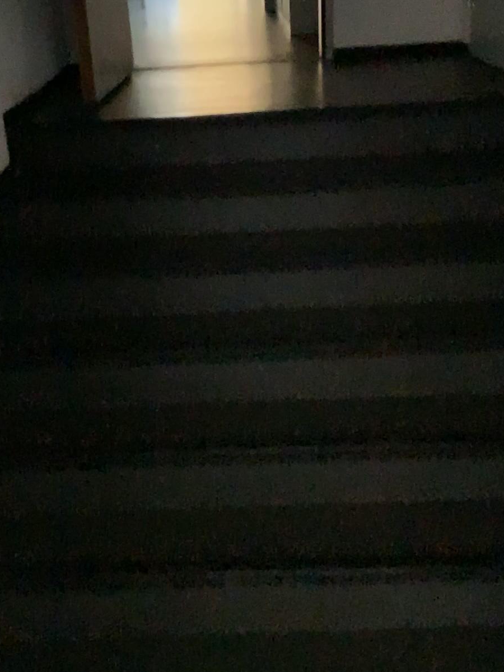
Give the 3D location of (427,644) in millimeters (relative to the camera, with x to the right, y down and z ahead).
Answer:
(408, 720, 2165)

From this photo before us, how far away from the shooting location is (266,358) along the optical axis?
2598 mm

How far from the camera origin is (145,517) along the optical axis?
232 centimetres

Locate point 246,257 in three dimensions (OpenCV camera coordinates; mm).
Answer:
(-19, -244, 2798)

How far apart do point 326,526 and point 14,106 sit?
1933 mm

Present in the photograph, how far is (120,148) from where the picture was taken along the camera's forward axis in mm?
3090

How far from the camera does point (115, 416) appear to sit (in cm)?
248

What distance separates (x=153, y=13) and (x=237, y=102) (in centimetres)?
113

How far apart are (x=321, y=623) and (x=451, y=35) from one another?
2.92 metres

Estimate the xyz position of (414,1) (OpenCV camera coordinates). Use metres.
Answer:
(0.74, -1.53, 4.07)

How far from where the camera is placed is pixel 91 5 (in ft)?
12.0

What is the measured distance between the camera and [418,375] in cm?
256

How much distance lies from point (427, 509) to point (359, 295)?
69 cm

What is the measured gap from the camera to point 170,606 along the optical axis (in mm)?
2224

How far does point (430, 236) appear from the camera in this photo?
111 inches

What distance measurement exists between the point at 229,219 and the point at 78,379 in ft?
2.36

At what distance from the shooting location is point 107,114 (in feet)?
11.2
